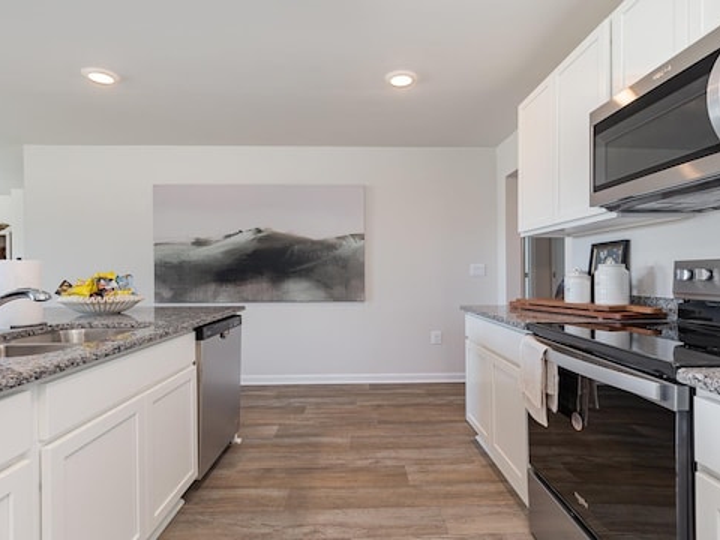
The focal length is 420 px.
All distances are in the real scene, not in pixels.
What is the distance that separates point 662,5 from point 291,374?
3626mm

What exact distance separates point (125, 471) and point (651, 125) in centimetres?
205

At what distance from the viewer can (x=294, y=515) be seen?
72.8 inches

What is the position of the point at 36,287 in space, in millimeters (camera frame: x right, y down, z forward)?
(-1283, 68, 1705)

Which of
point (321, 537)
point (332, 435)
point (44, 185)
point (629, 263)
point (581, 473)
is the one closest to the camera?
point (581, 473)

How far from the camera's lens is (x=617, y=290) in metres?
1.88

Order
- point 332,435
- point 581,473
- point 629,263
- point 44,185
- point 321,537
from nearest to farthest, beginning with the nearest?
1. point 581,473
2. point 321,537
3. point 629,263
4. point 332,435
5. point 44,185

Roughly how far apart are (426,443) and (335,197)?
91.7 inches

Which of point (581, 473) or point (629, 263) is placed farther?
point (629, 263)

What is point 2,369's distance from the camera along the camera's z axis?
950 millimetres

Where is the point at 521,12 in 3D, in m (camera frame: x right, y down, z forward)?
(0.75, -1.19, 1.93)

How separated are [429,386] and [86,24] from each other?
349cm

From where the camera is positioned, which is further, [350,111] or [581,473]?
[350,111]

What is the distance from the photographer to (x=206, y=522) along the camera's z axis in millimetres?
1805

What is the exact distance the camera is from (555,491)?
4.75 ft

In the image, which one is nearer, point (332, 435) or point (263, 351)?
point (332, 435)

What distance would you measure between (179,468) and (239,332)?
3.09 ft

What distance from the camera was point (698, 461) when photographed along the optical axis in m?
0.85

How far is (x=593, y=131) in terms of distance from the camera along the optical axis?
168 cm

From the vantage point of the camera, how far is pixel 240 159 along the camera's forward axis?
403cm

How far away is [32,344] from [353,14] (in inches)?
75.2

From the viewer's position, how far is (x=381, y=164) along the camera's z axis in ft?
13.3

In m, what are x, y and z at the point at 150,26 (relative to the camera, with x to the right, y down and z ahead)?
(-1.01, -1.18, 2.07)
